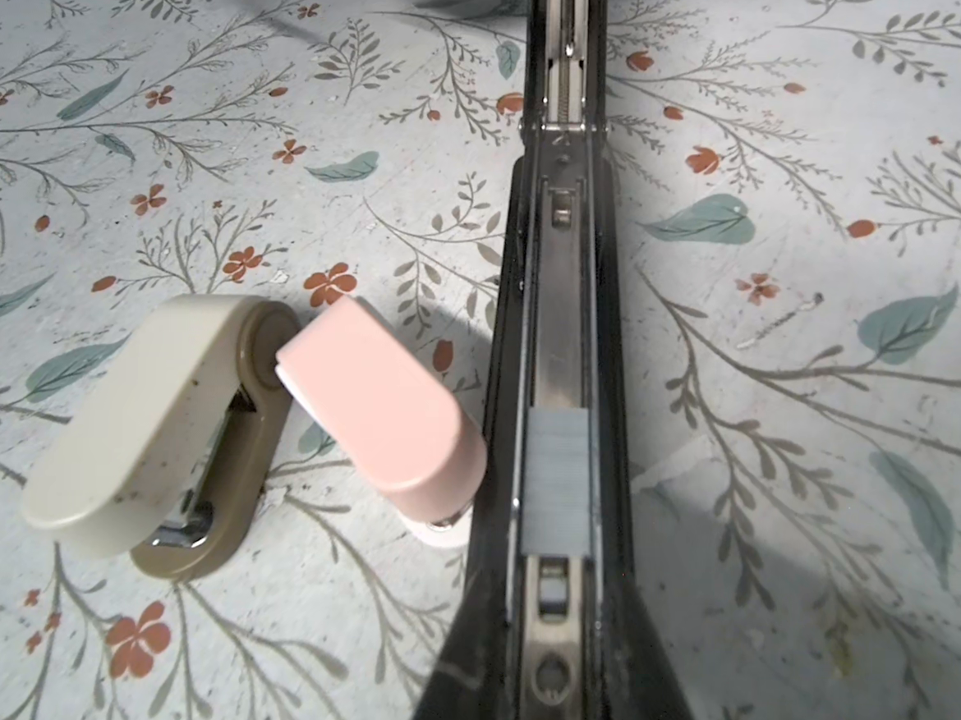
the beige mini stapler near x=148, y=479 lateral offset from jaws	Left 8.3 cm.
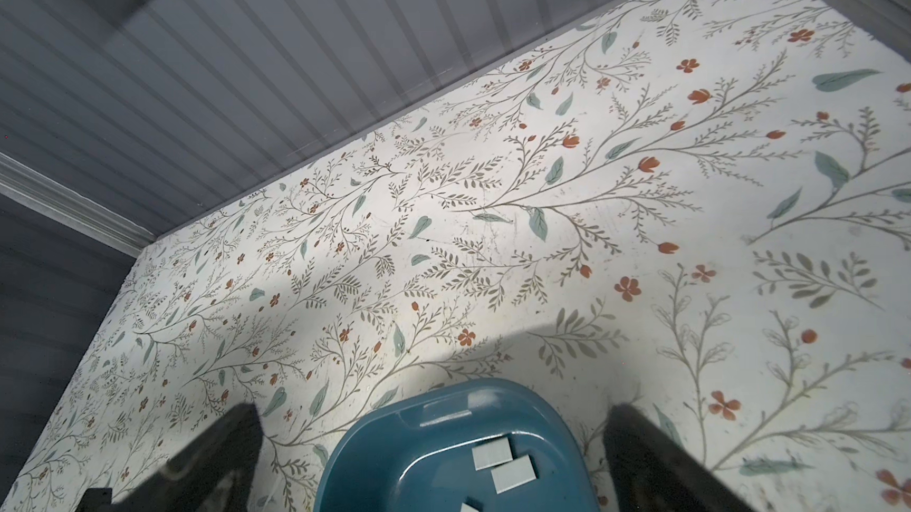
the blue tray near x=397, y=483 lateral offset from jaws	Left 2.4 cm.
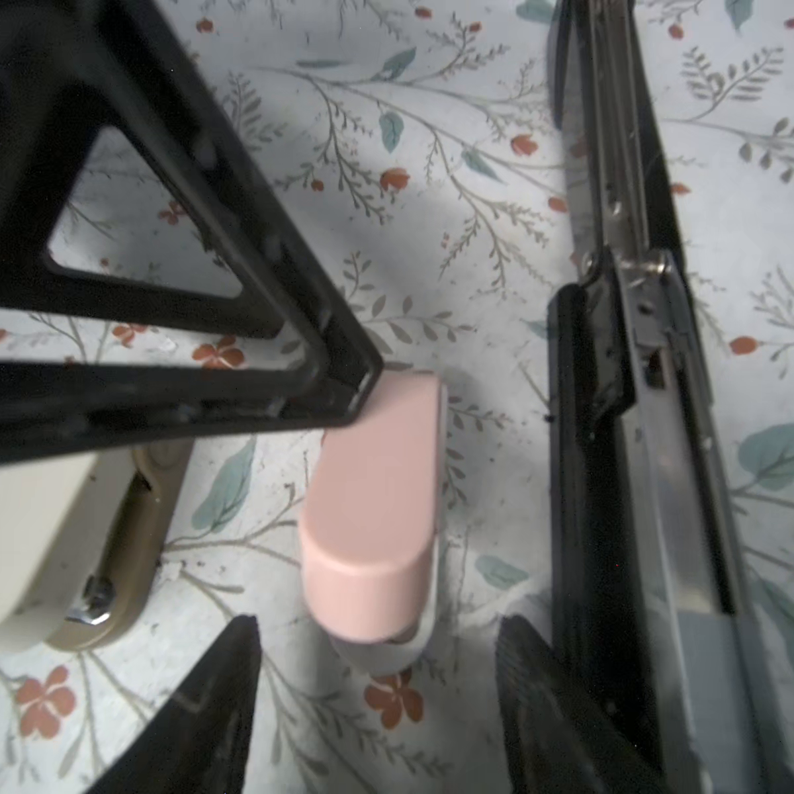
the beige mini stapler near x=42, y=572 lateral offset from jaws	Left 6.6 cm.
